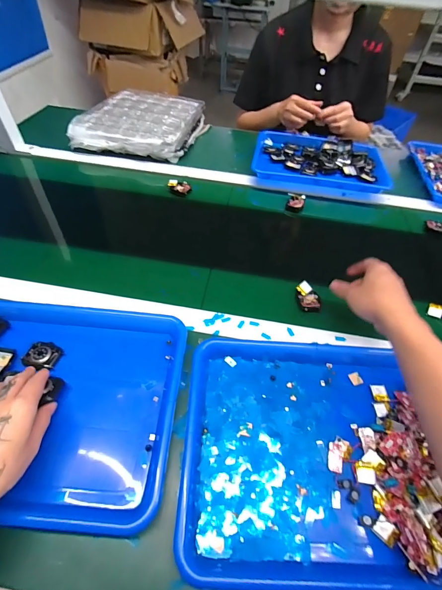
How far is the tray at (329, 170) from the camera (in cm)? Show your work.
Edges: (251, 162), (391, 181)
Physical size ~ 36.7 cm
Size in the image = sqrt((391 - 251)**2 + (181 - 162)**2) = 141 px
Focal length ~ 300 px
Distance = focal length * physical size / size in the image = 300 * 36.7 / 141 = 78.1 cm
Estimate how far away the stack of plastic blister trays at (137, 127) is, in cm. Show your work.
Edges: (76, 115), (204, 132)
Physical size ~ 36.7 cm
Size in the image = sqrt((204 - 76)**2 + (132 - 115)**2) = 129 px
Distance = focal length * physical size / size in the image = 300 * 36.7 / 129 = 85.3 cm
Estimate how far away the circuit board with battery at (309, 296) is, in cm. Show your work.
Edges: (297, 284), (318, 311)
Physical size ~ 5.7 cm
Size in the image = sqrt((318 - 297)**2 + (311 - 284)**2) = 34 px
Distance = focal length * physical size / size in the image = 300 * 5.7 / 34 = 50.3 cm
